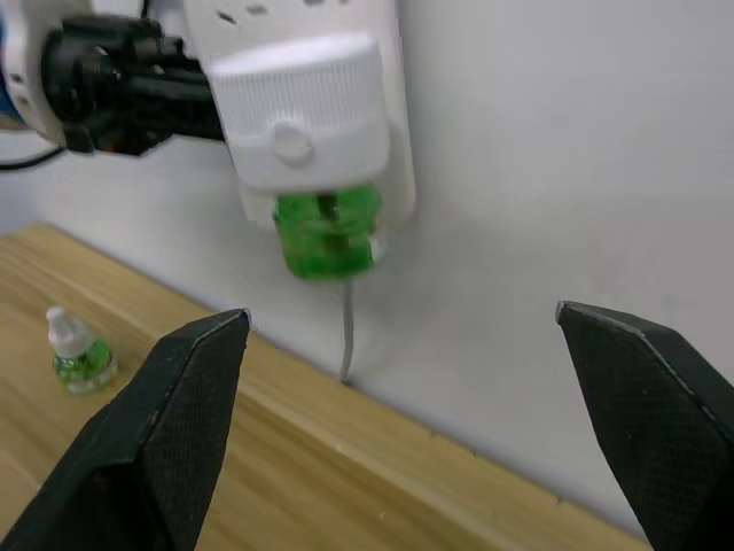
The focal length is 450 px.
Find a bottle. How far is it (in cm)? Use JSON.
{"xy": [85, 364], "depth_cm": 38.3}
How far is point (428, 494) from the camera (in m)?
0.316
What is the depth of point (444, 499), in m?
0.313
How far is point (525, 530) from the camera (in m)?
0.298
